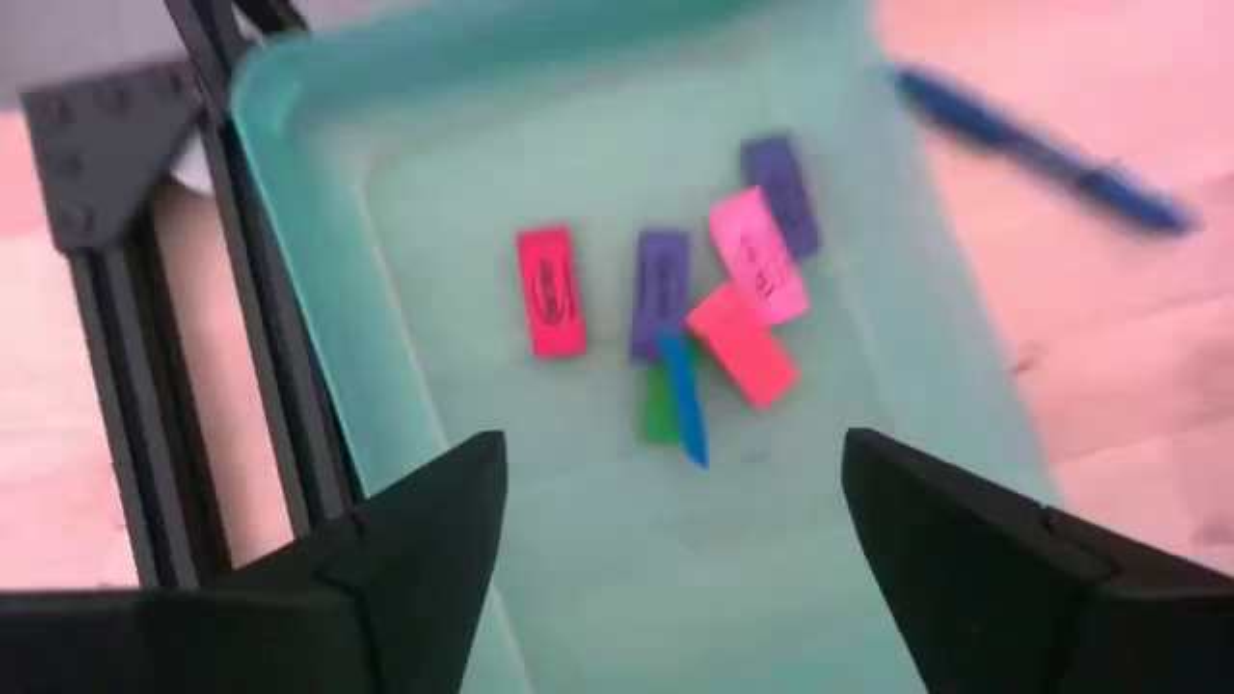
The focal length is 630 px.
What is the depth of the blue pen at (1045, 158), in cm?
25.5
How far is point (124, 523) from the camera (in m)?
0.233
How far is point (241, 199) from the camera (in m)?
0.228
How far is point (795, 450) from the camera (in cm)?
24.2
